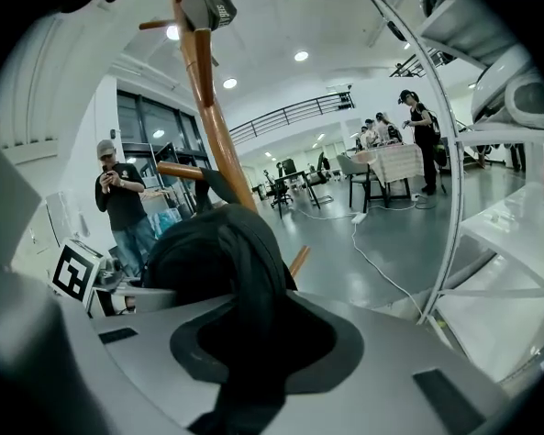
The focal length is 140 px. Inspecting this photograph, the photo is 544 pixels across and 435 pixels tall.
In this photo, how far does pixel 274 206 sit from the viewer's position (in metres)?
4.017

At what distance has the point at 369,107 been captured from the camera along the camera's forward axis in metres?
3.701

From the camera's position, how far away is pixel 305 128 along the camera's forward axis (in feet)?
16.173

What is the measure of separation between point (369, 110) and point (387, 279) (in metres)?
6.027

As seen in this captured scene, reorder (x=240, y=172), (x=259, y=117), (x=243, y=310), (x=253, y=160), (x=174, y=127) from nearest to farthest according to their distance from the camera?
(x=243, y=310), (x=240, y=172), (x=174, y=127), (x=259, y=117), (x=253, y=160)

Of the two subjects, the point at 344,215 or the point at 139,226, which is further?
the point at 344,215

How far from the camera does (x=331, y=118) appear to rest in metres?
4.616

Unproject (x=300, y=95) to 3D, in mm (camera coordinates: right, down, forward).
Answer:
(1166, -4900, 4506)

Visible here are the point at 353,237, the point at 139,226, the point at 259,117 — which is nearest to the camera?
the point at 139,226

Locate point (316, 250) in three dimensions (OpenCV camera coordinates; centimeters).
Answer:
(44.8, 32.9, 134.8)

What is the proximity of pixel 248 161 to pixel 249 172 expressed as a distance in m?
0.534

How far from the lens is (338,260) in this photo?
106.7 centimetres

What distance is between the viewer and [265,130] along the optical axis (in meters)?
5.192

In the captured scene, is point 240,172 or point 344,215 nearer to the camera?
point 240,172

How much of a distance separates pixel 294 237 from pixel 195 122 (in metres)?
5.506

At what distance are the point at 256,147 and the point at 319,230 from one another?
16.431 ft

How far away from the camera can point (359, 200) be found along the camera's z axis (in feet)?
6.784

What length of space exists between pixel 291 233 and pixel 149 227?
170.0 cm

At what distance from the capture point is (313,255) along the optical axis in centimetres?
128.2

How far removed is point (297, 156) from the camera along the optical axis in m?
5.498

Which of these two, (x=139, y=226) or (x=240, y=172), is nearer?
(x=240, y=172)

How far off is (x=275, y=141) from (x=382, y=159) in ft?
15.790

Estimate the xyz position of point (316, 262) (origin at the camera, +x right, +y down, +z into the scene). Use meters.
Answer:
(0.396, 0.397, 1.175)
